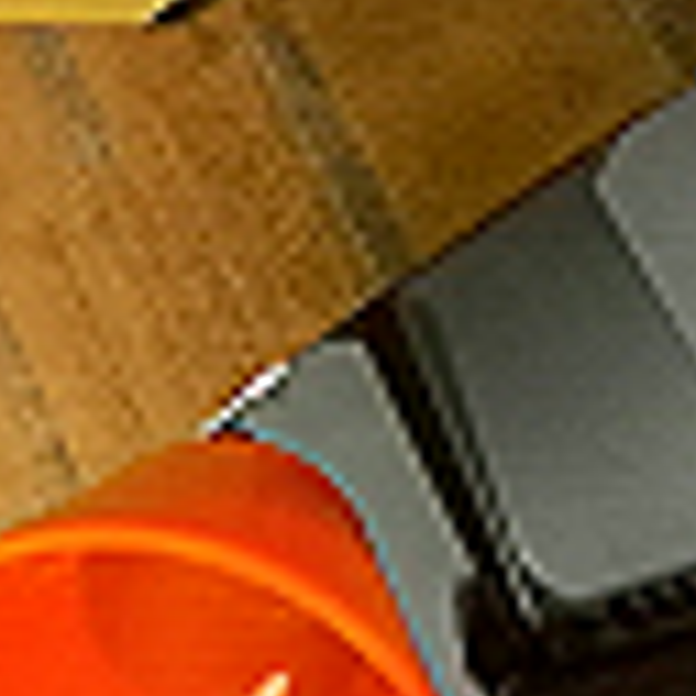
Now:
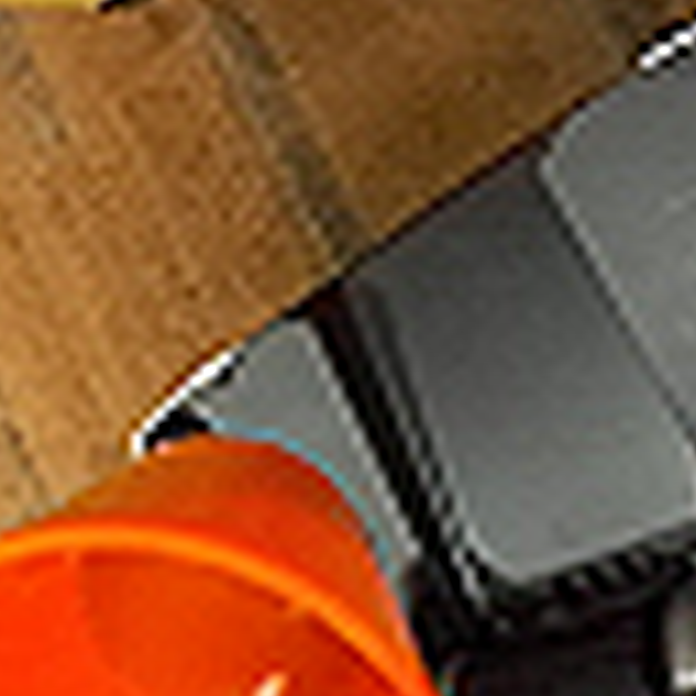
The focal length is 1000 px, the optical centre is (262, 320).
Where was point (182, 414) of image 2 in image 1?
[233, 425]
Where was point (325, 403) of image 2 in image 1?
[381, 425]
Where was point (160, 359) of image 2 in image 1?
[204, 370]
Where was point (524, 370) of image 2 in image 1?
[578, 385]
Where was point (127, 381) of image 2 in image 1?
[170, 392]
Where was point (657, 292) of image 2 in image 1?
out of view
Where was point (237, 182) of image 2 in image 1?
[281, 194]
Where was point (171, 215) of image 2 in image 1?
[215, 228]
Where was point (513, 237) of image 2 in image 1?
[566, 252]
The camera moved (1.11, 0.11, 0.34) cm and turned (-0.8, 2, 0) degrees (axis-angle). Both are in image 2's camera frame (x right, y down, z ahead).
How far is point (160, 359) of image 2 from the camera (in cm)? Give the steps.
Match in image 1: (204, 370)
Lens distortion: small
With the camera's turn undone = (204, 370) rotated by (0.8, -2, 0) degrees = (169, 356)
Shift in x = 169 - 160 = 9 px, too small to triangulate
Depth by eye ≈ 115.6 cm
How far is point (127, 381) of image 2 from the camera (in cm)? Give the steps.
Match in image 1: (170, 392)
Lens distortion: small
With the camera's turn undone = (170, 392) rotated by (0.8, -2, 0) degrees = (135, 378)
Shift in x = 135 - 127 = 8 px, too small to triangulate
Depth by eye ≈ 120.3 cm
